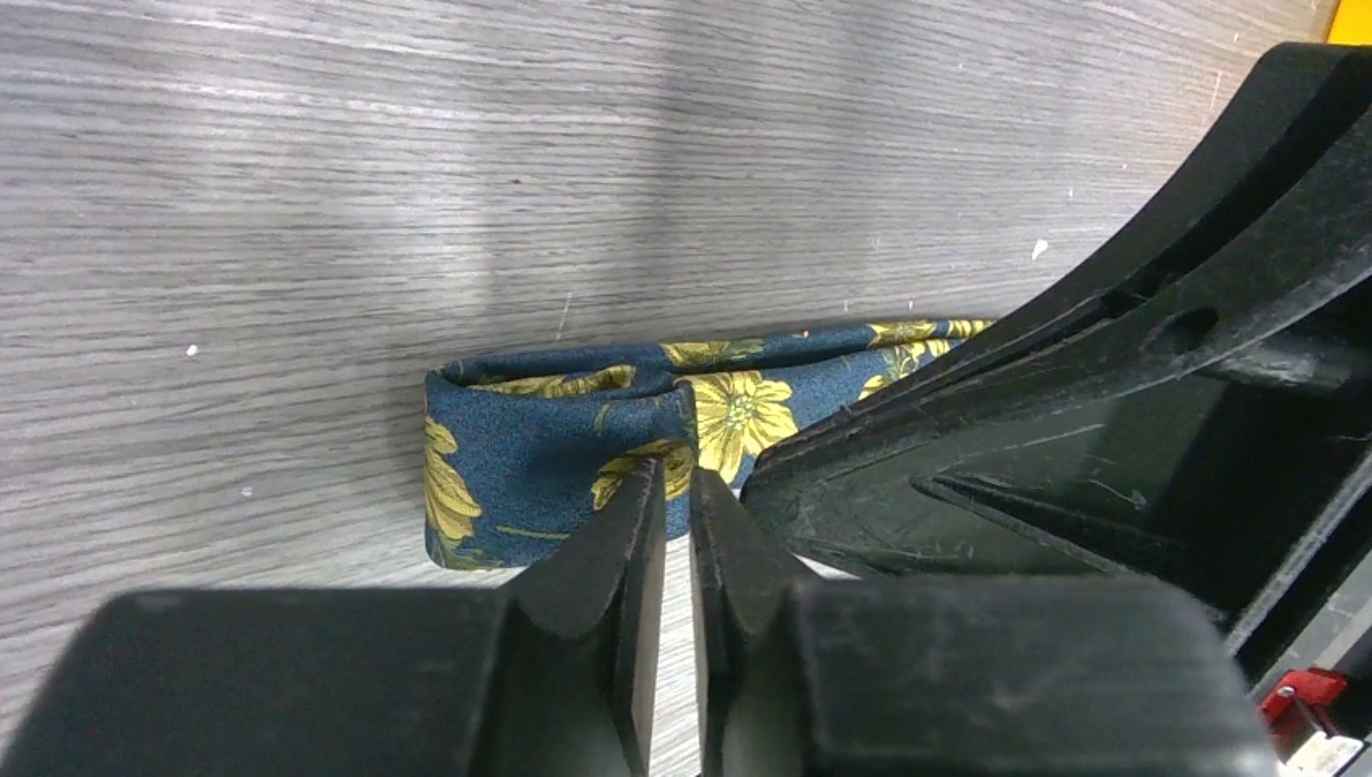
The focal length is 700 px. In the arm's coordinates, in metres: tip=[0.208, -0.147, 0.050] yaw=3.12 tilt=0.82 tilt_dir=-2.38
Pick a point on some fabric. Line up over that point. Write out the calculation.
Fabric: pixel (546, 420)
Going straight down, the gripper lands at: (582, 422)
Error right in the image ≈ -0.025 m
Error up in the image ≈ 0.016 m
Image right, in the arm's axes = (cos(yaw), sin(yaw)) = (cos(3.12), sin(3.12)) = (-1.000, 0.022)
Image up, in the arm's axes = (-sin(yaw), cos(yaw)) = (-0.022, -1.000)
Move = error right × image right + error up × image up = -0.025 × (-1.000, 0.022) + 0.016 × (-0.022, -1.000) = (0.025, -0.017) m
Target = tip + move = (0.208, -0.147) + (0.025, -0.017) = (0.233, -0.164) m
Length of the move = √(0.025² + (-0.017)²) = 0.030 m
Lined up before moving (within 0.02 m)? 0.030 ≥ 0.02, so no
